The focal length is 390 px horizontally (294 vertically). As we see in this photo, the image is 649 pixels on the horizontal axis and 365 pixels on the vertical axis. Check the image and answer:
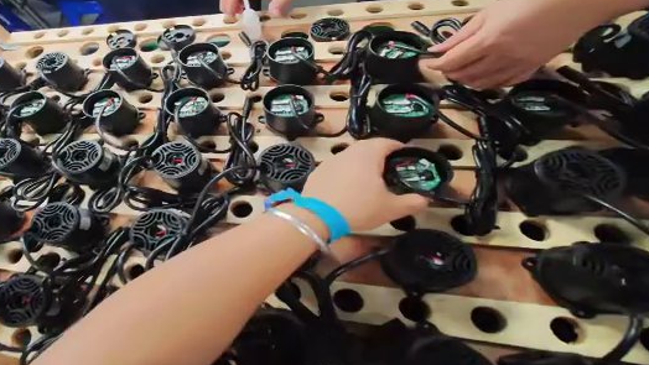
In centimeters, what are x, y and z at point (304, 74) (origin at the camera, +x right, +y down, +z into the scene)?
(-2.2, -18.4, 50.6)

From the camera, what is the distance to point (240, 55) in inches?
20.88

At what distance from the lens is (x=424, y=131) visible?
483 mm

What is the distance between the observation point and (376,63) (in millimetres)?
511

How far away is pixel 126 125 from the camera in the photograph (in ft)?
1.54

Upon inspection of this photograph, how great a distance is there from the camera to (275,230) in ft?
0.99

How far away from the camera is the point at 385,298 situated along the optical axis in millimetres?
426

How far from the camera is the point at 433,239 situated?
0.39 metres

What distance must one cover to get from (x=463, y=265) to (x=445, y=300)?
0.07 meters

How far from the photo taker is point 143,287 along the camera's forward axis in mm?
231

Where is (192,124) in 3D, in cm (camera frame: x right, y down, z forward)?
(-16.1, -9.5, 47.4)

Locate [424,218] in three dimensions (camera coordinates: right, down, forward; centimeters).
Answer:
(8.8, 4.1, 45.6)

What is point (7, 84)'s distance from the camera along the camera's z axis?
1.559ft
